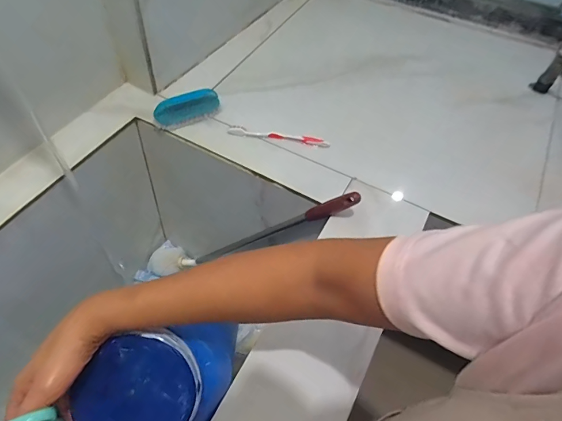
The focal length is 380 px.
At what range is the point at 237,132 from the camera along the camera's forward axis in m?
0.67

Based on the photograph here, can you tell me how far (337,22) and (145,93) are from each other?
65.7 centimetres

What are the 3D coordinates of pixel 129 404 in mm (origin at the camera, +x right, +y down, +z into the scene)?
(-143, 183, 352)

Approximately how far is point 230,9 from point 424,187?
649 millimetres

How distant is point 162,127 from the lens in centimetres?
67.2

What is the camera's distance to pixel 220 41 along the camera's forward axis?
963mm

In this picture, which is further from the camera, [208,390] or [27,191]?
[27,191]

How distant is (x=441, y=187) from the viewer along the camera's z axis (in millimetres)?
975

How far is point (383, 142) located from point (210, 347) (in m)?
0.68

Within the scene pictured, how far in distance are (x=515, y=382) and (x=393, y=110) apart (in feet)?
2.37

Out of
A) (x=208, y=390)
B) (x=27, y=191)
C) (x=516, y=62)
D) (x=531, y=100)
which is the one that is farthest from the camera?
(x=516, y=62)

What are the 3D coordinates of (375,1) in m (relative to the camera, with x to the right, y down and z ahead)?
(0.242, -0.544, 1.024)

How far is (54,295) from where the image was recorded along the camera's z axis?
1.981 feet

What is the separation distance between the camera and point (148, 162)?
79.8 cm

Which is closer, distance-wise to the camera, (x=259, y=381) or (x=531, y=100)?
(x=259, y=381)

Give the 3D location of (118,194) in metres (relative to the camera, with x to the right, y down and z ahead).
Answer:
(-0.388, -0.038, 0.889)

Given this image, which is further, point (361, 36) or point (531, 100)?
point (361, 36)

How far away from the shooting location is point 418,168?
96.0 centimetres

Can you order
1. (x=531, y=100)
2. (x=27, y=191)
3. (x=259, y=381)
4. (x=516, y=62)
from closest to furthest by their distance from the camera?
(x=259, y=381)
(x=27, y=191)
(x=531, y=100)
(x=516, y=62)

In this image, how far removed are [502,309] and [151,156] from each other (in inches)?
27.70

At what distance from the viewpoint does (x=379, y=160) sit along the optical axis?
96.2 centimetres

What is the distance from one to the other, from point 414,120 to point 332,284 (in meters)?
0.67

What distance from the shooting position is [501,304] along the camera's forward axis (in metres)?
0.22
